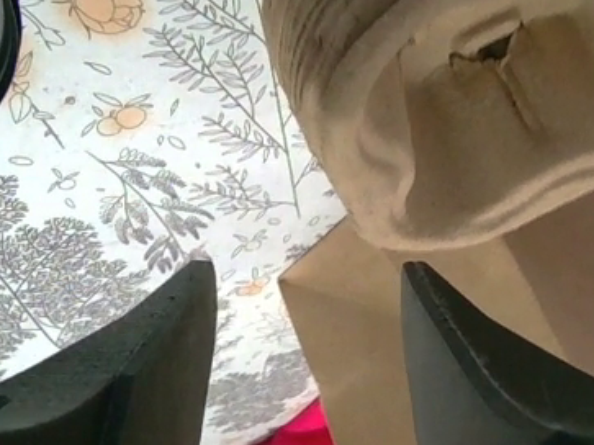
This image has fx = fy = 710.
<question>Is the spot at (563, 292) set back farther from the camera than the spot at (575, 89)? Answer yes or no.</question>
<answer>yes</answer>
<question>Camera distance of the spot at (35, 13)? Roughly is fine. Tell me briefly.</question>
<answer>0.18 m.</answer>
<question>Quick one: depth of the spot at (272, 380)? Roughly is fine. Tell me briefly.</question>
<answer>0.47 m or so.</answer>
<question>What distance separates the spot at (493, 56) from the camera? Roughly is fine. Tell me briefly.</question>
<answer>0.19 m or so.</answer>
